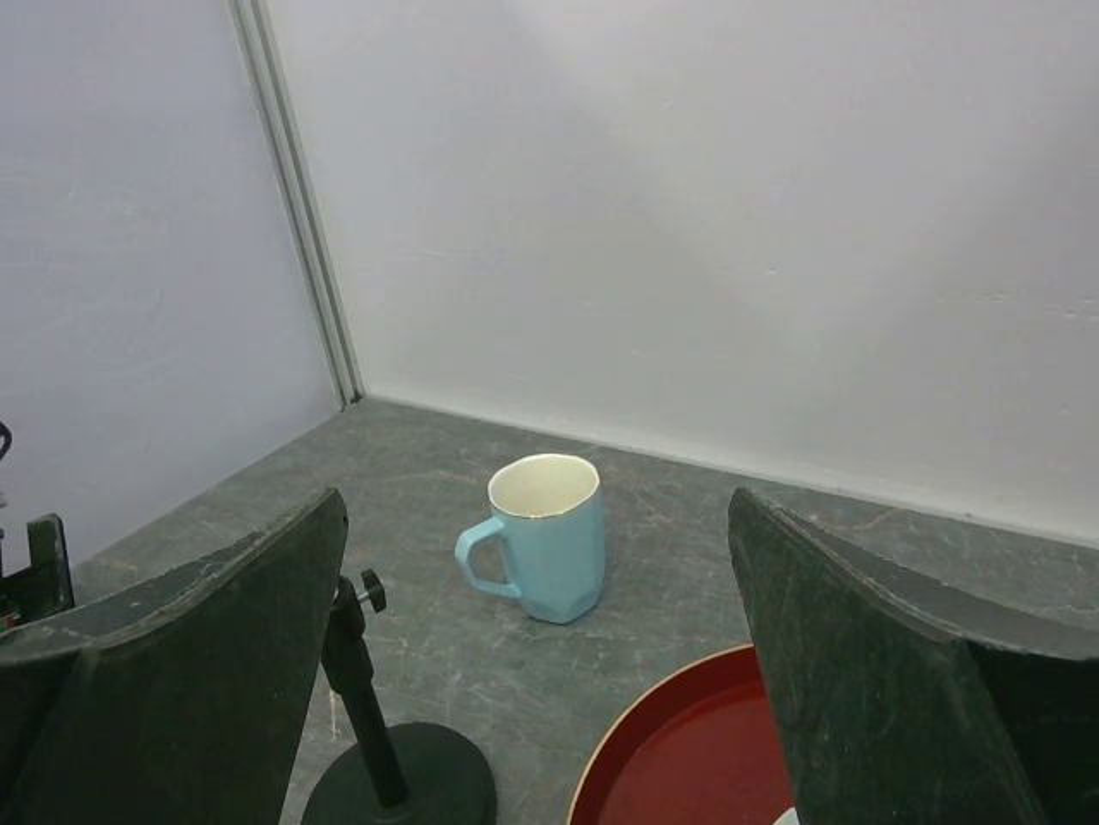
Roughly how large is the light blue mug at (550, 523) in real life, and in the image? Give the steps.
True size ≈ 11.5 cm
Edge pixels: (514, 598), (583, 459)
Apparent size = √((583 - 514)² + (598 - 459)²) = 155 px
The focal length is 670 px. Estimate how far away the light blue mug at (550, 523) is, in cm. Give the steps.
Distance from the camera = focal length × true size / apparent size = 670 × 11.5 / 155 = 49.7 cm
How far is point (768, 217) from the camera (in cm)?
58.6
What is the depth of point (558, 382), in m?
0.790
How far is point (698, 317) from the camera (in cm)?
66.2
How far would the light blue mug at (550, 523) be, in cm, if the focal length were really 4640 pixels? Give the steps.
Distance from the camera = focal length × true size / apparent size = 4640 × 11.5 / 155 = 344.3 cm
